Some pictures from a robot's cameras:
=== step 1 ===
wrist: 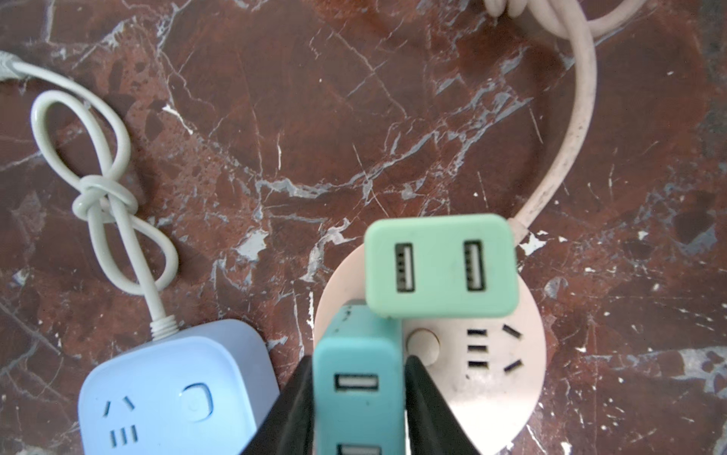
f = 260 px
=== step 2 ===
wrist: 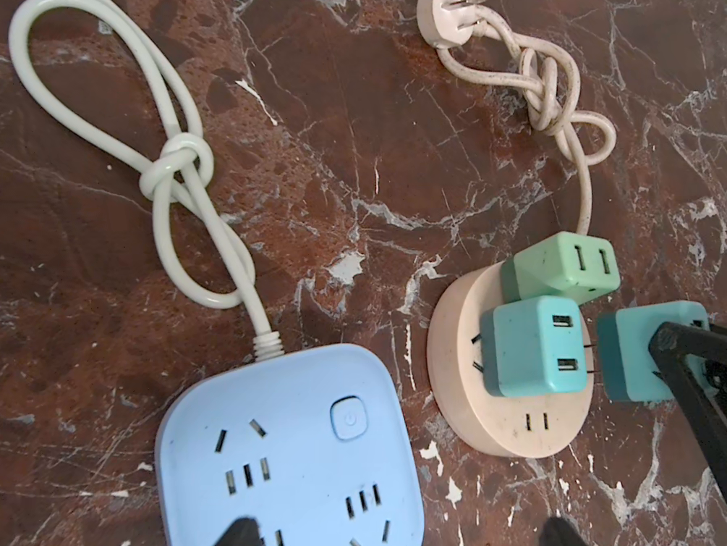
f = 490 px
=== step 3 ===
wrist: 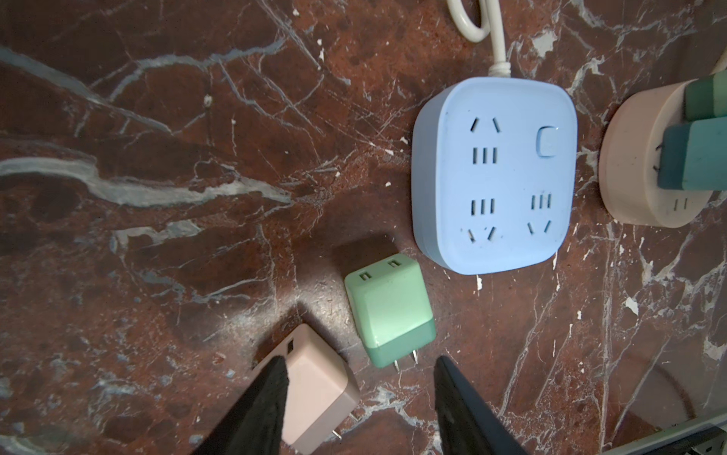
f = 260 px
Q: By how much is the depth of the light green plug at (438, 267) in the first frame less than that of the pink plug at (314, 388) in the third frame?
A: 59 mm
